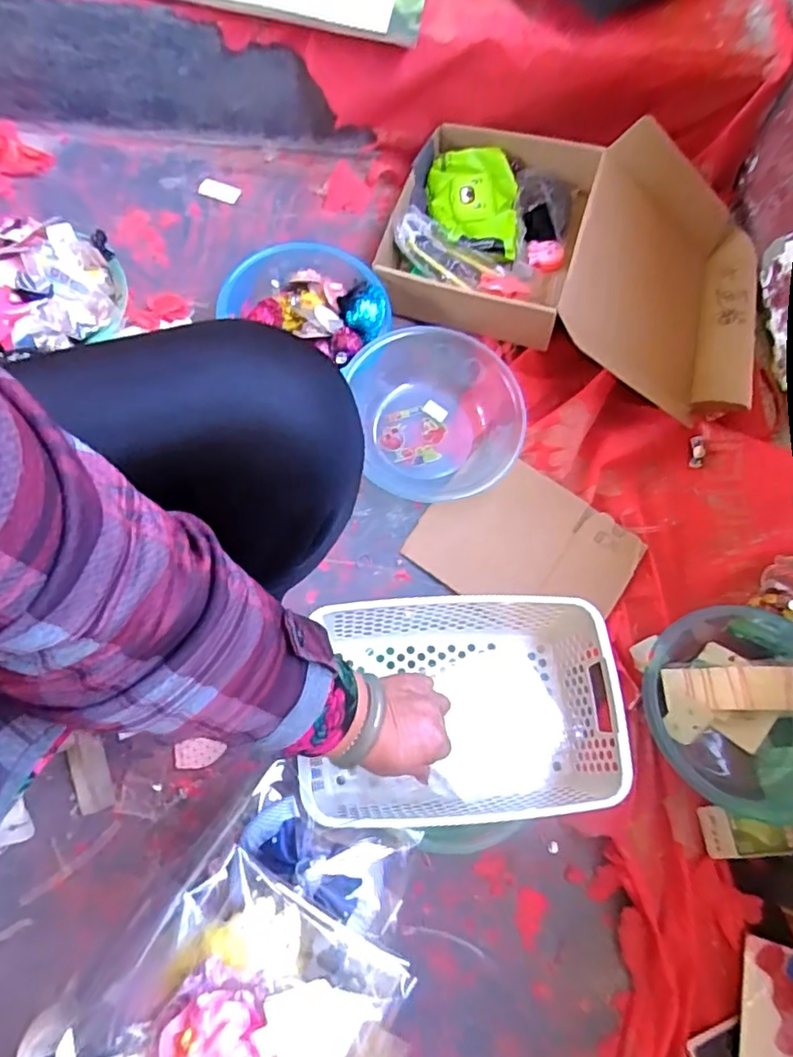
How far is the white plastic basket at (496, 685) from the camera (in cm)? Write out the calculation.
Edges: (296, 761), (632, 761)
True size ≈ 33.3 cm
Size in pixels = 632 - 296 = 336 px
Focal length ≈ 590 px
Depth = focal length · true size / size in pixels = 590 · 33.3 / 336 = 58.5 cm
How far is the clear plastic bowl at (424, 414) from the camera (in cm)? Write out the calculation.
Edges: (358, 414), (526, 414)
True size ≈ 22.0 cm
Size in pixels = 526 - 358 = 168 px
Depth = focal length · true size / size in pixels = 590 · 22.0 / 168 = 77.3 cm
